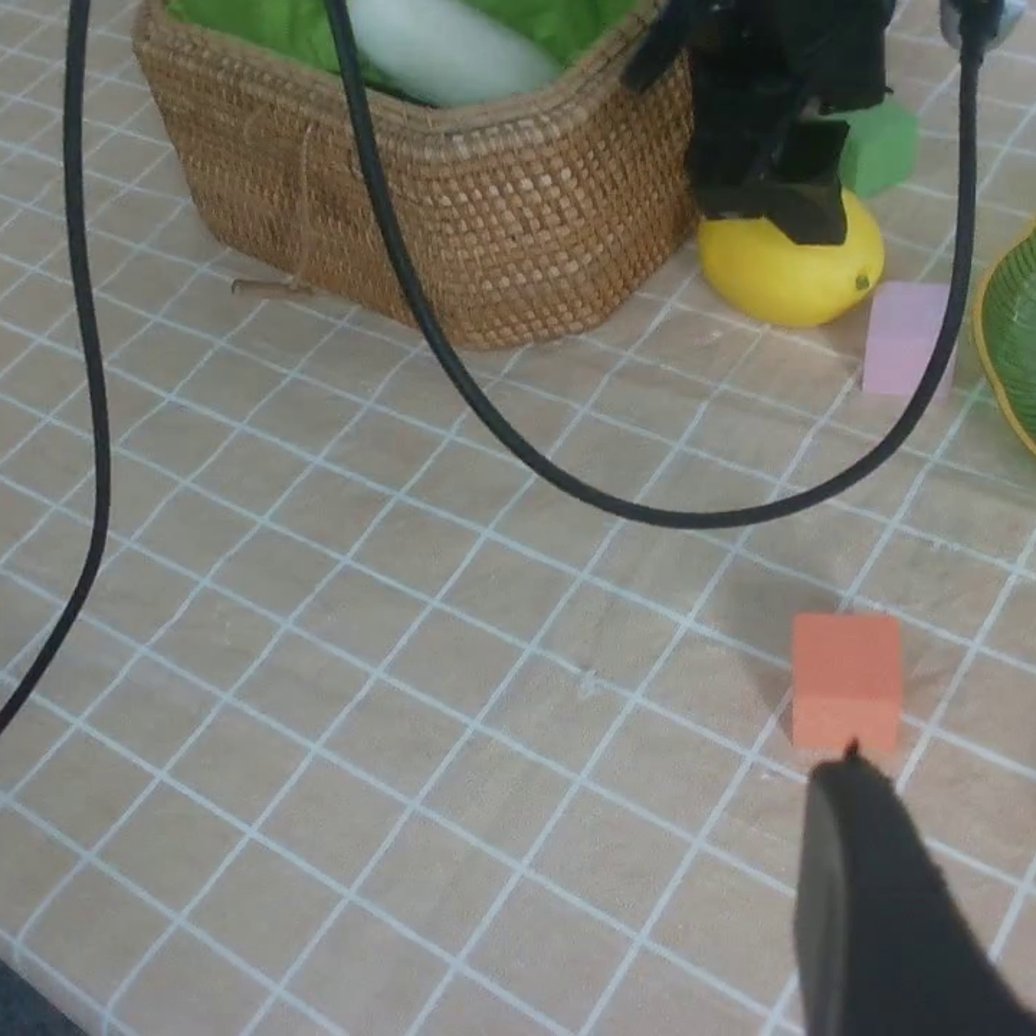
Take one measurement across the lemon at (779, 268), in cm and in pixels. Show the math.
Real span ≈ 7.5 cm
Edge pixels: (710, 283), (882, 247)
Apparent span = √((882 - 710)² + (283 - 247)²) = 176 px
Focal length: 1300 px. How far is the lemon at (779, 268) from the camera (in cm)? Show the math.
Distance = focal length · real span / apparent span = 1300 · 7.5 / 176 = 55.4 cm
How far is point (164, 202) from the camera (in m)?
0.750
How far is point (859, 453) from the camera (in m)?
0.544
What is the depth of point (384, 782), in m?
0.491
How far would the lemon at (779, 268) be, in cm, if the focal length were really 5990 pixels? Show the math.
Distance = focal length · real span / apparent span = 5990 · 7.5 / 176 = 255.3 cm
